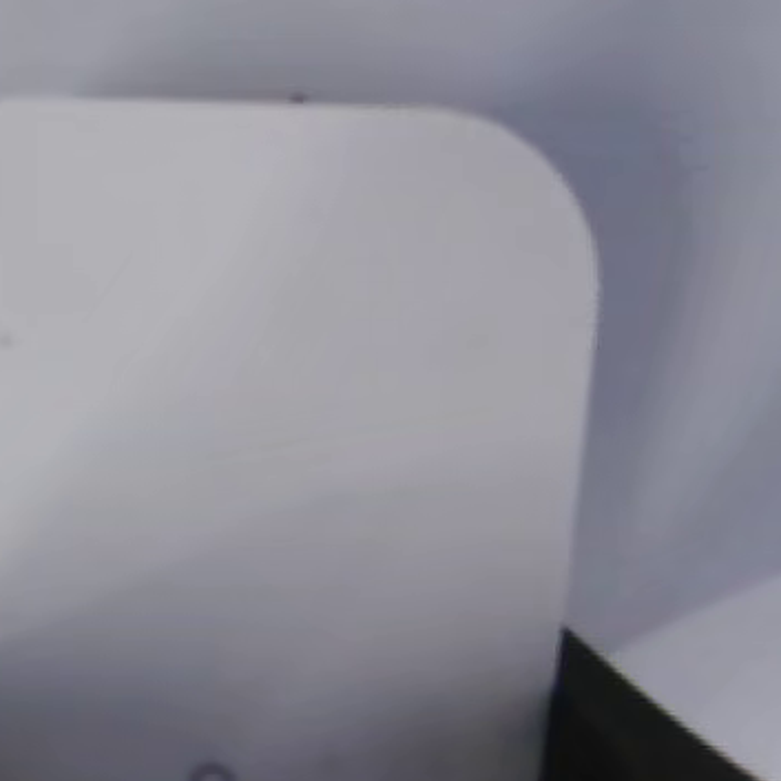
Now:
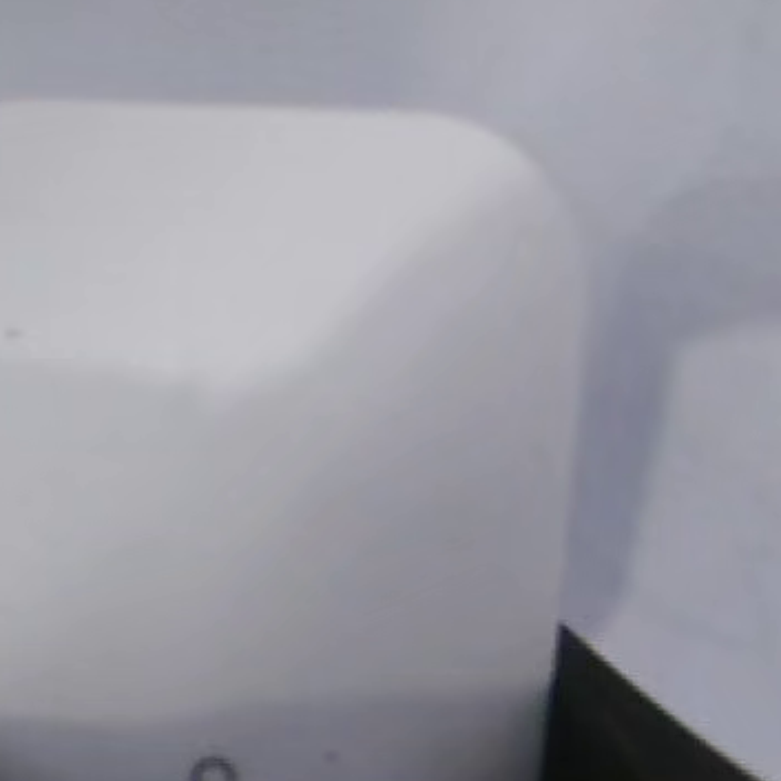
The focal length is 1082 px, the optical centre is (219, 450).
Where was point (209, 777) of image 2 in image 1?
moved
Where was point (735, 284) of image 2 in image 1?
out of view
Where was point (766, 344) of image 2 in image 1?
out of view
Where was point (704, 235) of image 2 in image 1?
out of view
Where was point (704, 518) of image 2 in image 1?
out of view
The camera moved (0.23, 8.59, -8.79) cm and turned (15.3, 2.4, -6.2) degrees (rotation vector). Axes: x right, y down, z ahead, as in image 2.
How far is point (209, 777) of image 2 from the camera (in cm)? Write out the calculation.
Match in image 1: it moved, so can't triangulate
Depth ~ 9.7 cm
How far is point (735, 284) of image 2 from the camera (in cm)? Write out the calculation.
Match in image 1: out of view, so can't triangulate
Depth ~ 19.8 cm
